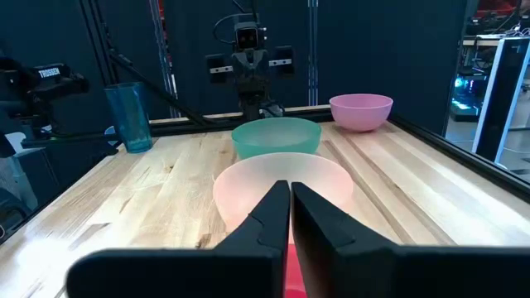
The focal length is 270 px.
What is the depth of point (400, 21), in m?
1.507
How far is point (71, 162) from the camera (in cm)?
138.8
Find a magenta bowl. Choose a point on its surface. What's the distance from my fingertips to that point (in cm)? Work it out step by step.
Where the fingertips would meet: at (290, 195), depth: about 10.9 cm
Magenta bowl: at (359, 110), depth: about 62.5 cm
Forward = object depth - fingertip depth = 62.5 - 10.9 = 51.6 cm
Right of the fingertips: about 21.3 cm
Down from the fingertips: about -11.0 cm
Total distance = sqrt(forward^2 + right^2 + down^2) = sqrt(51.6^2 + 21.3^2 + (-11.0)^2) = 56.9 cm
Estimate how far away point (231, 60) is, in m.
0.543
